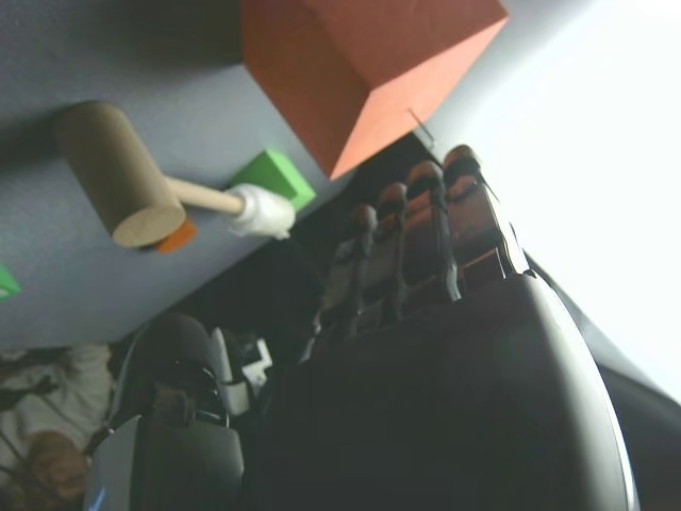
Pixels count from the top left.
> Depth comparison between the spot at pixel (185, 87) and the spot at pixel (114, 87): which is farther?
spot at pixel (185, 87)
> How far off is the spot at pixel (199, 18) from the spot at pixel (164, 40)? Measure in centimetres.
2.4
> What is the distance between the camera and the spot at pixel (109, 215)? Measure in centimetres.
18.4
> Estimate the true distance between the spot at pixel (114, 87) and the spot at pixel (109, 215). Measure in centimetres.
7.7
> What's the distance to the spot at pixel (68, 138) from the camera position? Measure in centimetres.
18.8
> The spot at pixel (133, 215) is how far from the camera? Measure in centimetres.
18.5
